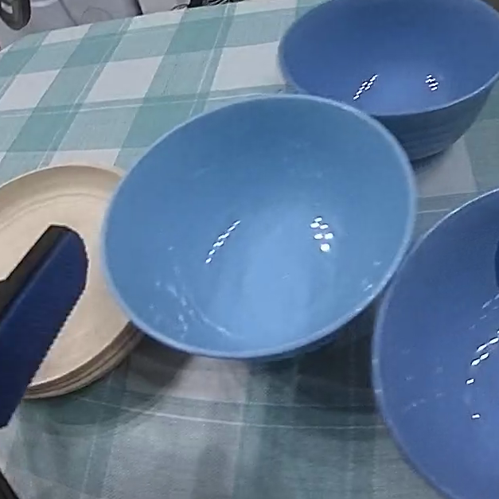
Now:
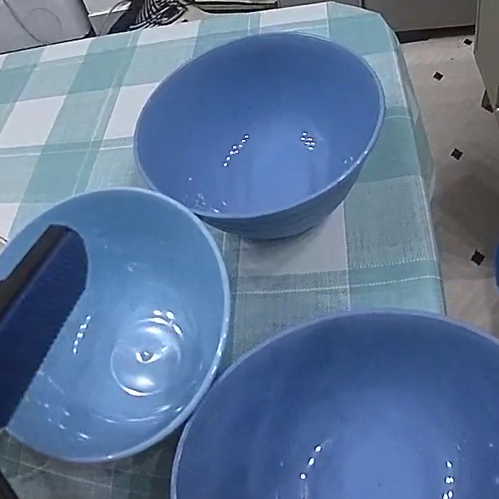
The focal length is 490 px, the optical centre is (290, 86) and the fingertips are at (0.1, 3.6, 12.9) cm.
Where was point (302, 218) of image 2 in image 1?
[430, 142]
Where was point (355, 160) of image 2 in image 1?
[481, 87]
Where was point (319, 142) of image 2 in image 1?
[442, 81]
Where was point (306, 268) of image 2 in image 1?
[436, 191]
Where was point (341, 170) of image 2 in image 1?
[468, 96]
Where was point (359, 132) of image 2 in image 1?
[487, 63]
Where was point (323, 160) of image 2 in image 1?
[446, 95]
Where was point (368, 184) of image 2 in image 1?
[484, 122]
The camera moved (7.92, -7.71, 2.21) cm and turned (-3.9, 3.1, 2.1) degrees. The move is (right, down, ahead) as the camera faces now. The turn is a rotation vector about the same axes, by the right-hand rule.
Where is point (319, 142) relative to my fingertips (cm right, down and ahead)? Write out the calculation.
Match in image 1: (442, 81)
Lens distortion: small
Without the rotation = (442, 81) rotated by (3.9, -3.1, -2.1) degrees = (413, 43)
Parallax in y = 43 - 142 = -99 px
Pixels from centre = 43 - 86 = -43 px
Depth = (focal length * move down - pixels from centre * move ahead) / parallax = (490 * (-7.71) - (-43) * 2.21) / (-99) = (-3777.9 - (-95.03)) / (-99) = -3682.87 / (-99) = 37.2 cm
Right of the camera = (x - centre x) * depth / focal length = (319 - 290) * 37.2 / 490 = 2.2 cm
Down from the camera = (y - centre y) * depth / focal length = (142 - 86) * 37.2 / 490 = 4.3 cm
From the fingertips = (right, down, depth) - fingertips = (2.2, 4.3, 37.2) - (0.1, 3.6, 12.9) = (2.1, 0.7, 24.3) cm
Between the fingers? no
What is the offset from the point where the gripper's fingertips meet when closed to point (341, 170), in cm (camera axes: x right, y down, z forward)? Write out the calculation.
Match in image 1: (468, 96)
Lens distortion: small
Without the rotation = (468, 96) rotated by (3.9, -3.1, -2.1) degrees = (438, 57)
Parallax in y = 57 - 170 = -113 px
Pixels from centre = 57 - 86 = -29 px
Depth = (focal length * move down - pixels from centre * move ahead) / parallax = (490 * (-7.71) - (-29) * 2.21) / (-113) = (-3777.9 - (-64.09)) / (-113) = -3713.81 / (-113) = 32.9 cm
Right of the camera = (x - centre x) * depth / focal length = (341 - 290) * 32.9 / 490 = 3.4 cm
Down from the camera = (y - centre y) * depth / focal length = (170 - 86) * 32.9 / 490 = 5.6 cm
From the fingertips = (right, down, depth) - fingertips = (3.4, 5.6, 32.9) - (0.1, 3.6, 12.9) = (3.3, 2.0, 20.0) cm
Between the fingers? no
